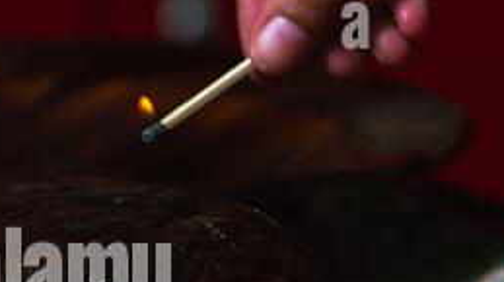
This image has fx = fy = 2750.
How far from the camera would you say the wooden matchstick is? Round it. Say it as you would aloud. Sixty-two centimetres.
